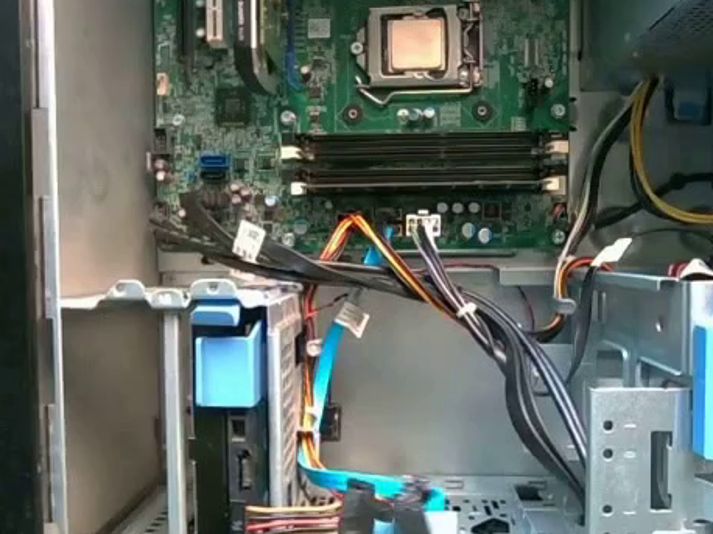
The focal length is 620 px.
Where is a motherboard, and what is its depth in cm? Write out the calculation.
Pixel: (363, 50)
Endpoints: (158, 74), (567, 74)
Span in the image = 567 − 158 = 409 px
Real span ≈ 24.0 cm
Depth = focal length × real span / span in the image = 620 × 24.0 / 409 = 36.4 cm
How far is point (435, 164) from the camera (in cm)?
35.4
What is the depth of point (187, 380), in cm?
24.0
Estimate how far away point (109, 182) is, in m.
0.32
